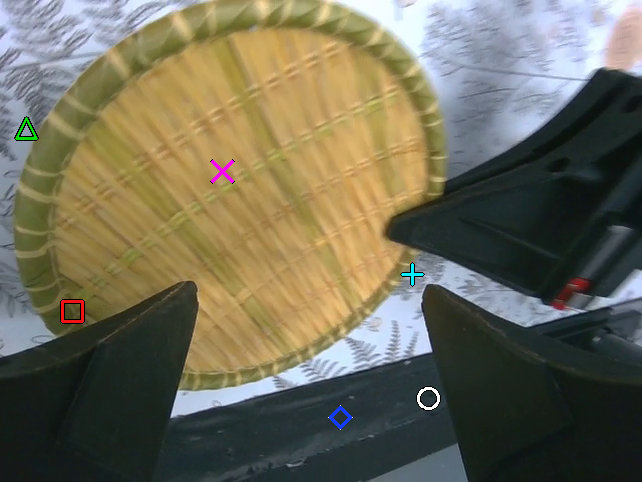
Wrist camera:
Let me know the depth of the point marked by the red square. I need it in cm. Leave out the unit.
14.8
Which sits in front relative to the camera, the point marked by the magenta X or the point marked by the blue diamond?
point marked by the magenta X
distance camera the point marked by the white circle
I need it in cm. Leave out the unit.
32.7
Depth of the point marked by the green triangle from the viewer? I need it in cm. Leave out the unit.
13.9
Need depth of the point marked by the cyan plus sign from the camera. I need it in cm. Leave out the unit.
26.1
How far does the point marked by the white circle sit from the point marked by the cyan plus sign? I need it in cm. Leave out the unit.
13.1
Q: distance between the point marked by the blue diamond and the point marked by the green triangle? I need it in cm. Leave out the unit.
25.2
